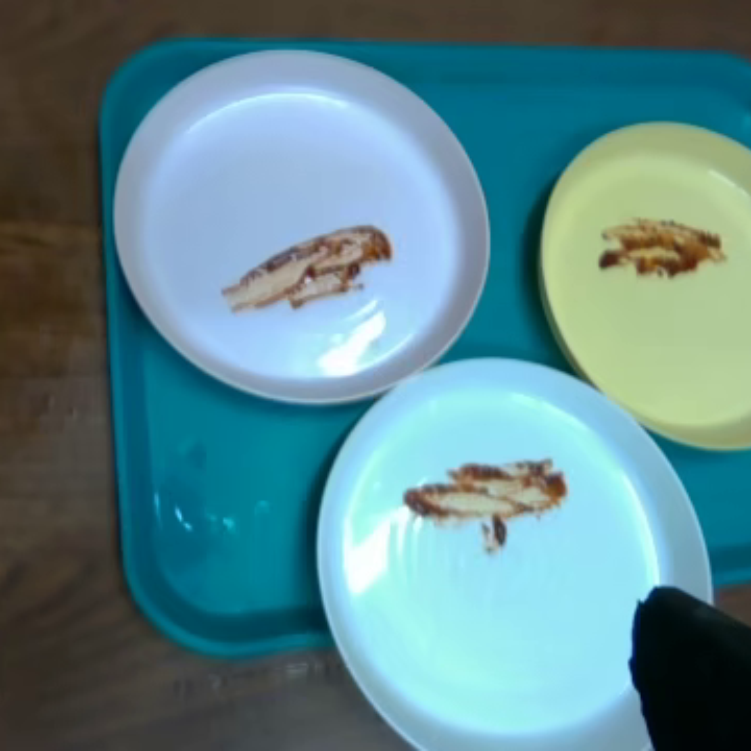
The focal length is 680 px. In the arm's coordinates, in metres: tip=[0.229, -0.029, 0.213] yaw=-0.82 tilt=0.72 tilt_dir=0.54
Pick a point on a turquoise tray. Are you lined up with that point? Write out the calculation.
Turquoise tray: at (226, 455)
Spot straight below the gripper: (217, 568)
Offset right in the picture ≈ 0.002 m
Offset up in the picture ≈ 0.052 m
Picture right, in the arm's axes = (cos(yaw), sin(yaw)) = (cos(-0.82), sin(-0.82)) = (0.682, -0.731)
Picture up, in the arm's axes = (-sin(yaw), cos(yaw)) = (0.731, 0.682)
Move = offset right · picture right + offset up · picture up = 0.002 · (0.682, -0.731) + 0.052 · (0.731, 0.682) = (0.039, 0.034) m
Target = tip + move = (0.229, -0.029) + (0.039, 0.034) = (0.268, 0.005) m
Distance to move = √(0.039² + 0.034²) = 0.052 m
Lined up (within 0.02 m)? 0.052 ≥ 0.02, so no
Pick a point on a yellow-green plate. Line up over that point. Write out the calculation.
Yellow-green plate: at (708, 336)
Spot straight below the gripper: (217, 568)
Offset right in the picture ≈ 0.267 m
Offset up in the picture ≈ 0.127 m
Picture right, in the arm's axes = (cos(yaw), sin(yaw)) = (cos(-0.82), sin(-0.82)) = (0.682, -0.731)
Picture up, in the arm's axes = (-sin(yaw), cos(yaw)) = (0.731, 0.682)
Move = offset right · picture right + offset up · picture up = 0.267 · (0.682, -0.731) + 0.127 · (0.731, 0.682) = (0.275, -0.109) m
Target = tip + move = (0.229, -0.029) + (0.275, -0.109) = (0.504, -0.138) m
Distance to move = √(0.275² + (-0.109)²) = 0.296 m
Lined up before the move (within 0.02 m)? 0.296 ≥ 0.02, so no
